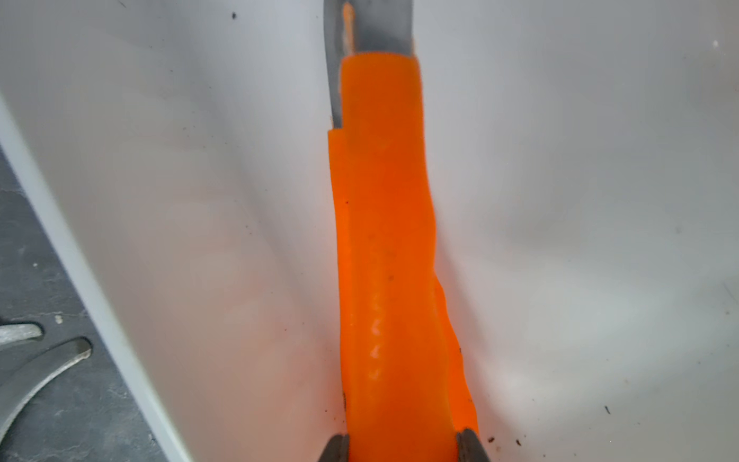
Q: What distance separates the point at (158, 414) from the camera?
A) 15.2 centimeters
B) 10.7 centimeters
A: B
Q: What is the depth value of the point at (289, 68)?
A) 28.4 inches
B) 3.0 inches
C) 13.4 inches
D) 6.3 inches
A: D
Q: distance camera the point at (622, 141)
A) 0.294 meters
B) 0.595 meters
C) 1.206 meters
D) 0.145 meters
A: D
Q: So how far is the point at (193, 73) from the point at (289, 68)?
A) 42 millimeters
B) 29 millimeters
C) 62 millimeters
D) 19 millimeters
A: A
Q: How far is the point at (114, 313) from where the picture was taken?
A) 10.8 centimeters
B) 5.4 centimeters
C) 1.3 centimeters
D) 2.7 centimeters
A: A
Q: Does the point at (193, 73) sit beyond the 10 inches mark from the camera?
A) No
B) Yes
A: A
